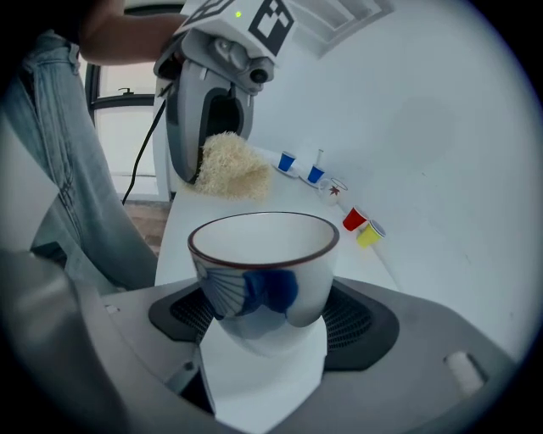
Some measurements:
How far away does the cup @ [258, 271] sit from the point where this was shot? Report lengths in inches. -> 1.5
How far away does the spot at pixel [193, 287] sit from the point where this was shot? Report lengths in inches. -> 2.3
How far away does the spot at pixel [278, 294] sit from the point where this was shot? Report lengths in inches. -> 1.6
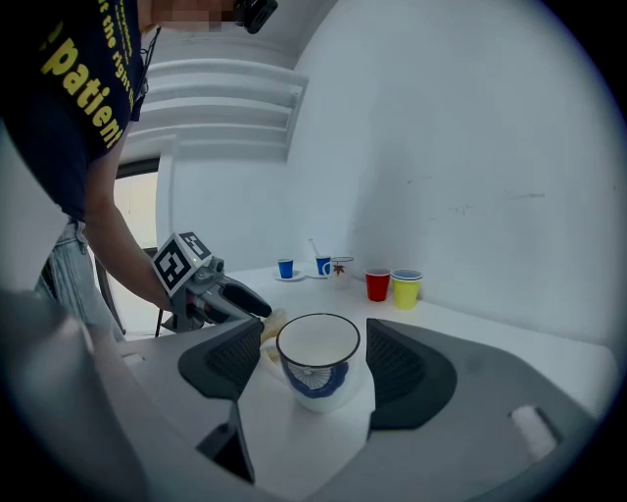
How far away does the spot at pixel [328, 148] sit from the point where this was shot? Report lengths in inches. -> 24.7
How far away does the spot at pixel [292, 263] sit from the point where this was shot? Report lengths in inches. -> 24.5
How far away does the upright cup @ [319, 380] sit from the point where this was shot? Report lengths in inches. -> 3.5
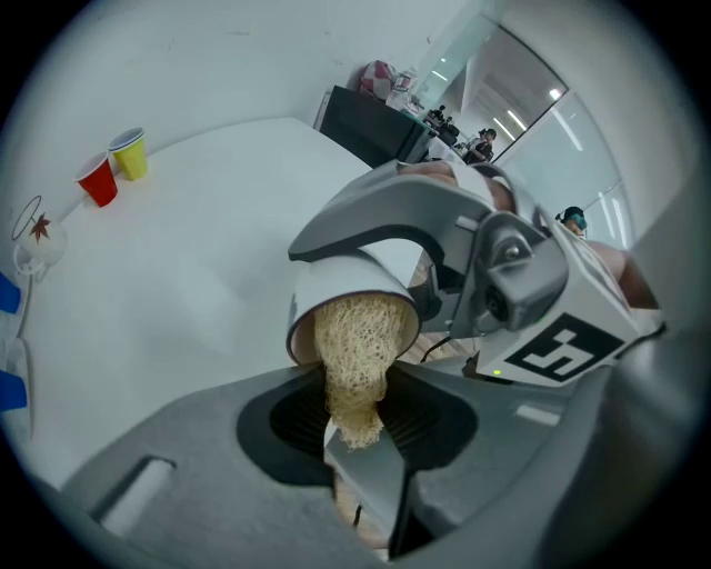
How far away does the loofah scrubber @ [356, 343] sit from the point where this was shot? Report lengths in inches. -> 2.5
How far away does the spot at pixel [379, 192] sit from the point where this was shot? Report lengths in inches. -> 3.3
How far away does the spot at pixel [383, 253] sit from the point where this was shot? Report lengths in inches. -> 12.5
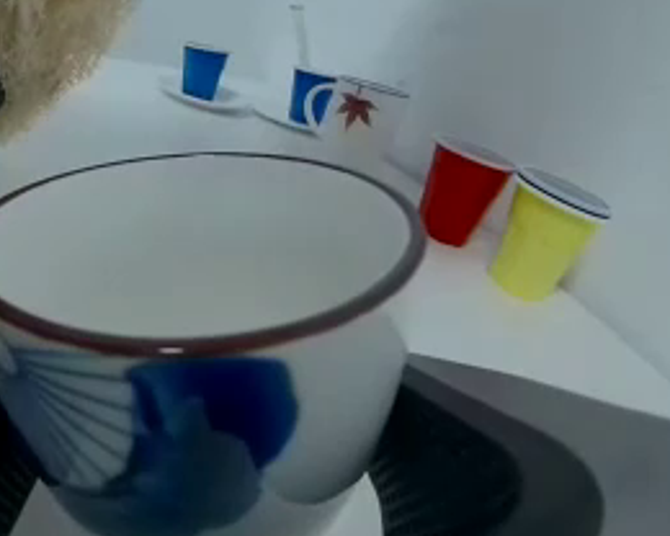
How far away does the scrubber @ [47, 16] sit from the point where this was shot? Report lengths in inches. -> 3.4
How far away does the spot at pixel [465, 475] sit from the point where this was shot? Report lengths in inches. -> 2.6
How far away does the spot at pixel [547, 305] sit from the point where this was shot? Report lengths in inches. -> 12.2
